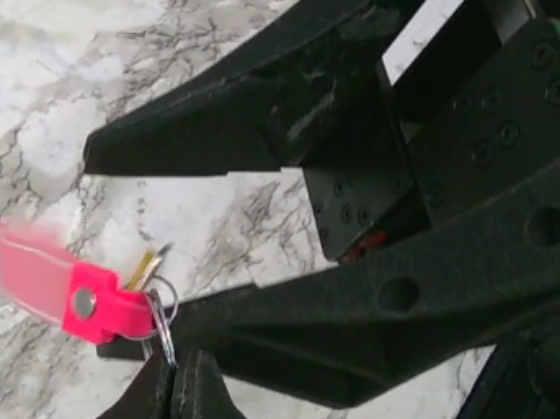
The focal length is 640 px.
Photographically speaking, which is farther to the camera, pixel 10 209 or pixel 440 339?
pixel 10 209

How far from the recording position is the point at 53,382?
1.151ft

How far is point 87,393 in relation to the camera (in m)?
0.356

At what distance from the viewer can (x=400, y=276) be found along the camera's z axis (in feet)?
0.472

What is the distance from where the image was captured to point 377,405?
0.435 metres

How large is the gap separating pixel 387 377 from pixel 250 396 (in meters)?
0.241

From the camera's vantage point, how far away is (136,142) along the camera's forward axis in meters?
0.191

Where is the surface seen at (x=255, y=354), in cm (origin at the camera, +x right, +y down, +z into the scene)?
(-0.7, 4.0, 17.4)

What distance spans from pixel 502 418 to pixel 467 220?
0.378 metres

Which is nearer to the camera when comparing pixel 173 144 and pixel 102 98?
pixel 173 144

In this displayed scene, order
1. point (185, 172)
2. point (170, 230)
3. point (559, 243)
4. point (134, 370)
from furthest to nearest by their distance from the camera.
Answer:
point (170, 230)
point (134, 370)
point (185, 172)
point (559, 243)

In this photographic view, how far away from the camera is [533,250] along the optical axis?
128mm

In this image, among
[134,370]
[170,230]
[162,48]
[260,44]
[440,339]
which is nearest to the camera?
[440,339]

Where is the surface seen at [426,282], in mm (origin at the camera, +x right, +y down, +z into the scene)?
(31, 16, 140)

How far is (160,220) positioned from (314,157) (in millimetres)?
216

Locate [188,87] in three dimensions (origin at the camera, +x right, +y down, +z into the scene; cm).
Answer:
(-2.7, -3.5, 18.7)

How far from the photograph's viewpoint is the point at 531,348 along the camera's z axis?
497mm

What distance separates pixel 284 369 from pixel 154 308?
0.044 meters

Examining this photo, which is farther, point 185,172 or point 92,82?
point 92,82

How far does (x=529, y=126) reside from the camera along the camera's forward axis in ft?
0.495

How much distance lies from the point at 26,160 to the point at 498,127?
0.319 meters

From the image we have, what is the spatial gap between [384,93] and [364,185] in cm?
2.7

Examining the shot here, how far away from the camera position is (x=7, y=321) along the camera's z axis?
0.353 metres
